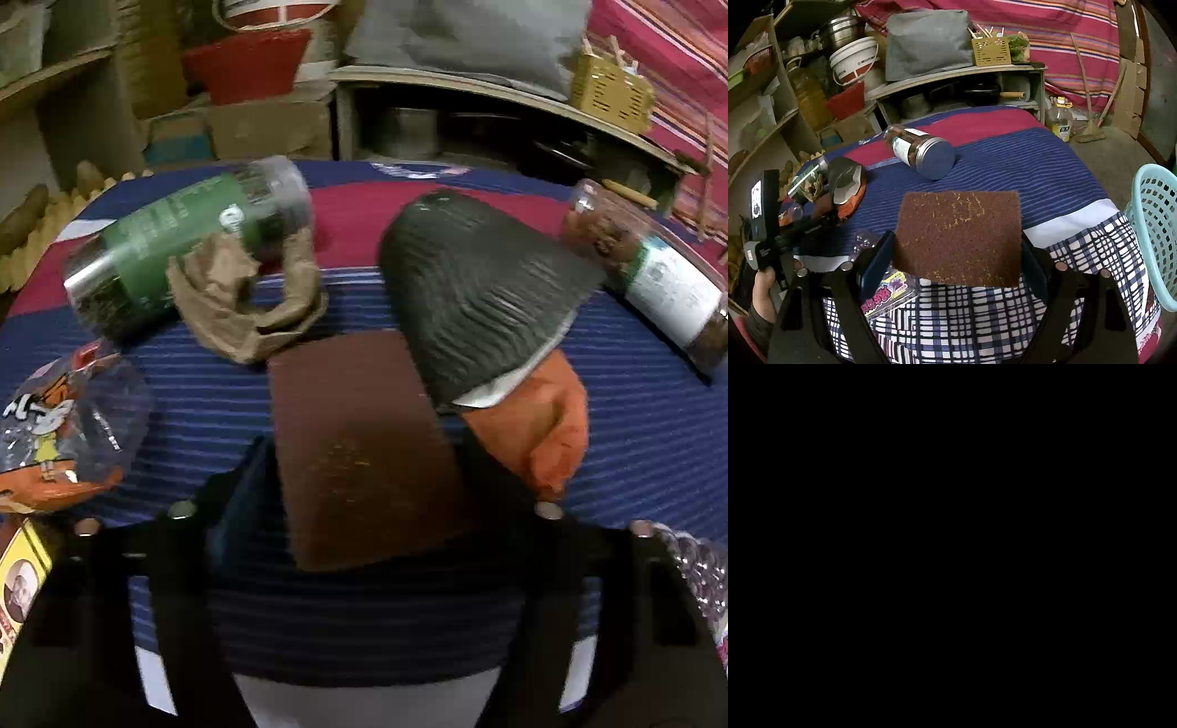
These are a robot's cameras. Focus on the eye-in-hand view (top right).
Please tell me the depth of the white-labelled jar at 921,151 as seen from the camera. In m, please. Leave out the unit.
0.216
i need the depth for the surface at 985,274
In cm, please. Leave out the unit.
8.8
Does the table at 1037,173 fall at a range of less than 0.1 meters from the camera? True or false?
False.
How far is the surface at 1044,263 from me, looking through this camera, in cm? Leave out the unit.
7.2
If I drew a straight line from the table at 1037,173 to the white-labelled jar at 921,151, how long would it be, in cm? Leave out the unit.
15.0
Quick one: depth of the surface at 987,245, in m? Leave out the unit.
0.095
